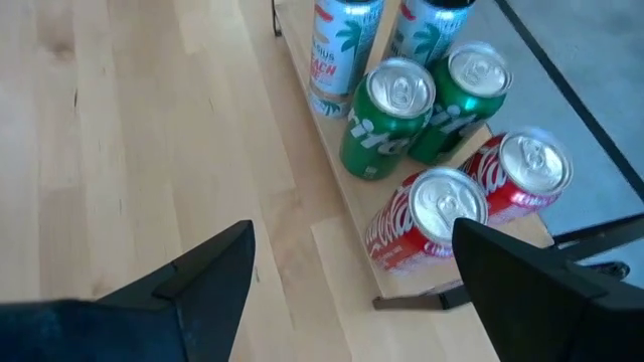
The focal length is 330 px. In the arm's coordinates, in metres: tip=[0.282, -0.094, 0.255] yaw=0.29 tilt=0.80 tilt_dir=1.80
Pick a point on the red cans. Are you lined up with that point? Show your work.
Red cans: at (428, 217)
Spot straight below the gripper: (315, 303)
Gap right in the image ≈ 0.066 m
Gap up in the image ≈ 0.041 m
Image right, in the arm's axes = (cos(yaw), sin(yaw)) = (cos(0.29), sin(0.29)) = (0.958, 0.286)
Image up, in the arm's axes = (-sin(yaw), cos(yaw)) = (-0.286, 0.958)
Move = gap right × image right + gap up × image up = 0.066 × (0.958, 0.286) + 0.041 × (-0.286, 0.958) = (0.052, 0.058) m
Target = tip + move = (0.282, -0.094) + (0.052, 0.058) = (0.334, -0.036) m
Length of the move = √(0.052² + 0.058²) = 0.078 m
Lined up (within 0.02 m)? 0.078 ≥ 0.02, so no
